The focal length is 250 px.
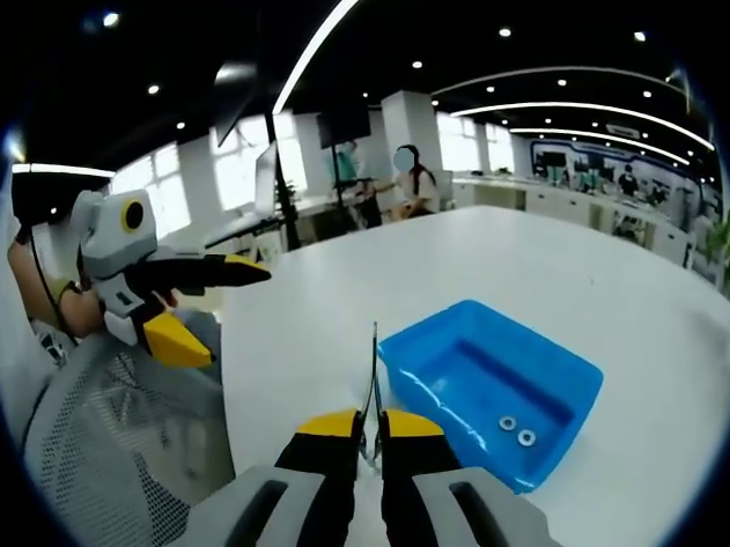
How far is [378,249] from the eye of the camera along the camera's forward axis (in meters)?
0.612

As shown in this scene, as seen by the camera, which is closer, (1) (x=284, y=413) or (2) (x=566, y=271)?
(1) (x=284, y=413)

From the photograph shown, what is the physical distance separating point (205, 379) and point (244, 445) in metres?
0.104

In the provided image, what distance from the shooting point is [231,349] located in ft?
0.990

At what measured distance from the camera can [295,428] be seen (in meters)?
0.182

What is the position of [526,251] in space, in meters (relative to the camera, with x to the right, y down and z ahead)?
(0.383, -0.059, 0.485)

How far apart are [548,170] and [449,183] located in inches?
149.31

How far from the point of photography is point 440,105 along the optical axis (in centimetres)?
423.2

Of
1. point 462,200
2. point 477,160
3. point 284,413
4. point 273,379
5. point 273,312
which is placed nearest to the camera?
point 284,413

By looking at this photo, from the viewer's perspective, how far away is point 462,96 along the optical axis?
11.842 feet

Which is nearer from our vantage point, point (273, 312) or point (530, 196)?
point (273, 312)

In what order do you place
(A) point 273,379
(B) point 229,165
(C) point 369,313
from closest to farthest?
1. (A) point 273,379
2. (C) point 369,313
3. (B) point 229,165

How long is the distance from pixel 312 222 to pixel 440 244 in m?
2.393

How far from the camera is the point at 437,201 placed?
7.281 ft

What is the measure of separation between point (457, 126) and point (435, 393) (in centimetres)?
612.6

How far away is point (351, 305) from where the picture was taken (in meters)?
0.374

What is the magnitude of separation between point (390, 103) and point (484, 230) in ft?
13.169

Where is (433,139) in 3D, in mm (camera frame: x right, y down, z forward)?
(1183, -2392, 3720)

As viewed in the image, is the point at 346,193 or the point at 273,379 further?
the point at 346,193

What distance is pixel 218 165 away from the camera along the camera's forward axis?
330.3 centimetres

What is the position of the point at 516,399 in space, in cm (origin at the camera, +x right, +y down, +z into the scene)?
(13.8, 11.2, 16.8)

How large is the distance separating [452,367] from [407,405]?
6.7 cm

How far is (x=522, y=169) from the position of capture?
5.207 meters
